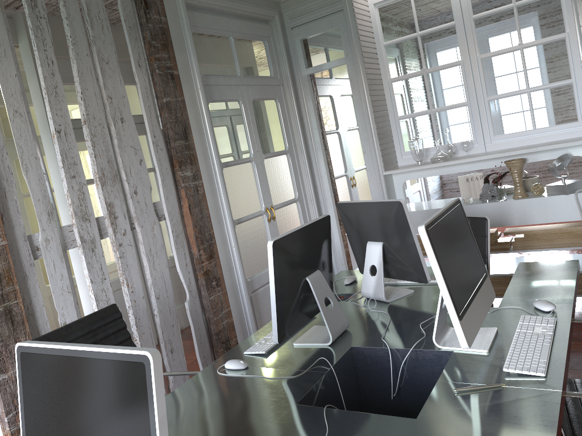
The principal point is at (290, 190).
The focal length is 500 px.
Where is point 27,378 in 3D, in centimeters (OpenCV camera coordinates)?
(-62, 44, 118)

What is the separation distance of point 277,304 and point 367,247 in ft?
2.40

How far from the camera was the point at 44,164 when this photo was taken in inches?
94.6

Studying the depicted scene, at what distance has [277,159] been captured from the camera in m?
4.09

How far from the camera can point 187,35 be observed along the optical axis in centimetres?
326

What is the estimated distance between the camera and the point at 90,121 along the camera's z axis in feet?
8.65

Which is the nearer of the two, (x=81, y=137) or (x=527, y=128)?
(x=527, y=128)

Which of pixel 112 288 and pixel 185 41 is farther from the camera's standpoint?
pixel 112 288

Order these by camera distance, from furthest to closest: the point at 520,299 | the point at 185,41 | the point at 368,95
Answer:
the point at 368,95, the point at 185,41, the point at 520,299

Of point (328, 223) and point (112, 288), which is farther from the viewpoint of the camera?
point (112, 288)

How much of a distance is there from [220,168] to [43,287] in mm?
2558

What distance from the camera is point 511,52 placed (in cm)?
379

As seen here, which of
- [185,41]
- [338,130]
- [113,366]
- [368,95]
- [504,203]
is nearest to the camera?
[113,366]

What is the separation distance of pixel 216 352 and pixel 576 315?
8.17ft

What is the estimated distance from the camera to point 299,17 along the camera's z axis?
4244 mm

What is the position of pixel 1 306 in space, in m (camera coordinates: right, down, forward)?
(-1.21, 0.49, 2.11)

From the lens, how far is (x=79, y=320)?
2088 mm

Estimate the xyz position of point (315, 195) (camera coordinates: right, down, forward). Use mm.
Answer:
(209, 49, 4358)

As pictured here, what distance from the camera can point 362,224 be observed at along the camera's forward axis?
250 cm

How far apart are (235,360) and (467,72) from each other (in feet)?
9.80

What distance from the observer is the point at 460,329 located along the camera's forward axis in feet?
5.21

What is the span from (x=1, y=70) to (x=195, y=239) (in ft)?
4.55

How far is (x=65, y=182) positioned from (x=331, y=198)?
241 centimetres
